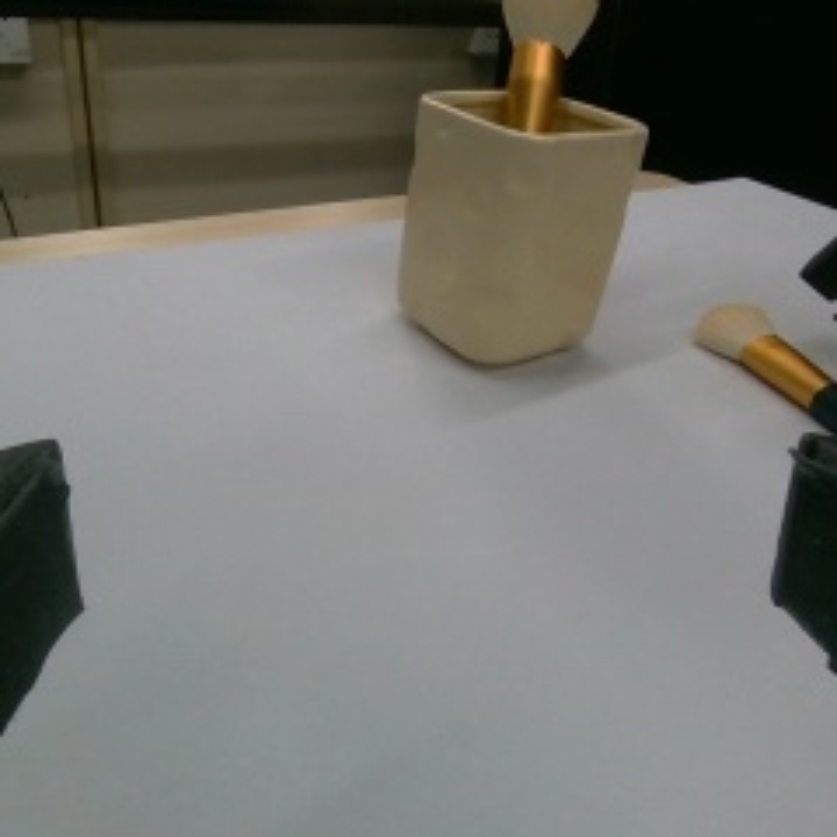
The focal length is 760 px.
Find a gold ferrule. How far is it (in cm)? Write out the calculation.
Pixel: (772, 357)
Edges: (751, 343), (818, 394)
Apparent size = √((818 - 751)² + (394 - 343)²) = 84 px
Real size ≈ 4.0 cm
Depth = focal length · real size / apparent size = 760 · 4.0 / 84 = 36.2 cm
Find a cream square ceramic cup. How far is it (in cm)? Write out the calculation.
Pixel: (514, 200)
Edges: (502, 362), (531, 134)
Apparent size = √((531 - 502)² + (362 - 134)²) = 230 px
Real size ≈ 10.0 cm
Depth = focal length · real size / apparent size = 760 · 10.0 / 230 = 33.0 cm
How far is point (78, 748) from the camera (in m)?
0.186
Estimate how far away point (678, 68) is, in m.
1.148
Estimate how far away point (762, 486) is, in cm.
29.9
